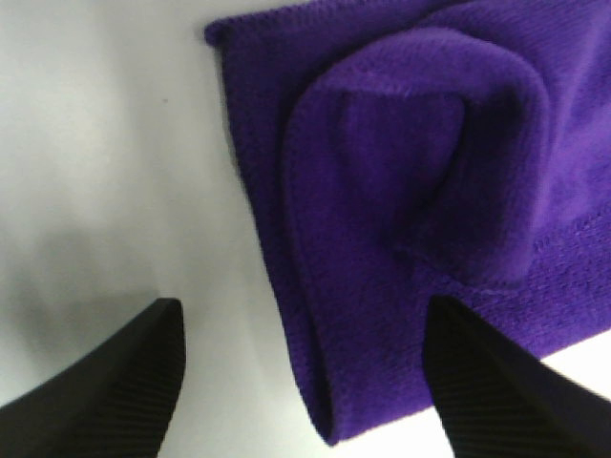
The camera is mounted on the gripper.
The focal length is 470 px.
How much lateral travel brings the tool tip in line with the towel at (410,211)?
Right by 3.2 cm.
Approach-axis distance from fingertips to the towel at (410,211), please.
Approximately 2.6 cm.
